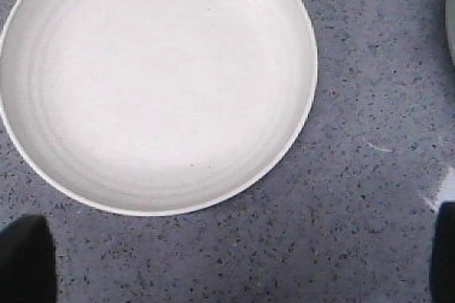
1. If I wanted my jaws lined up with the white plate, how far would I slide sideways?
Probably 5.1 cm to the left.
2. If the gripper moves 10 cm in the direction it points, is it still short of the white plate, or not? (Y/N)
Y
